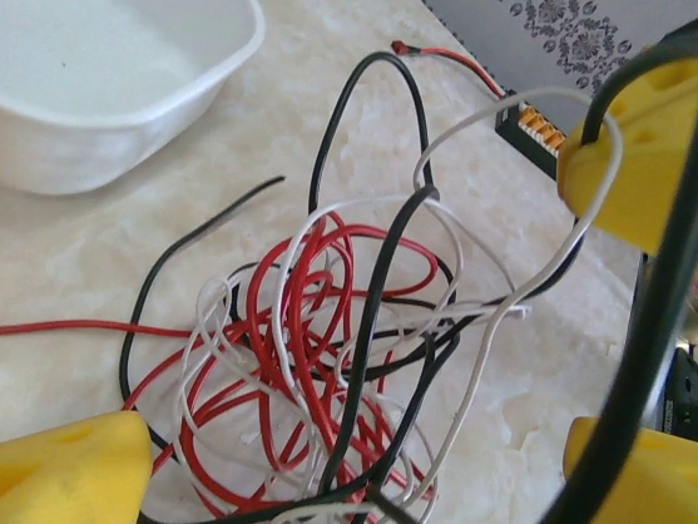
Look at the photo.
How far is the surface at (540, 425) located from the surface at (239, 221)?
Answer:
22.9 centimetres
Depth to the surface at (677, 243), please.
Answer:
4.7 centimetres
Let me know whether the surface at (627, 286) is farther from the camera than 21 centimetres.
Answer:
yes
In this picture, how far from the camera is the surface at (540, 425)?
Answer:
31.7 centimetres
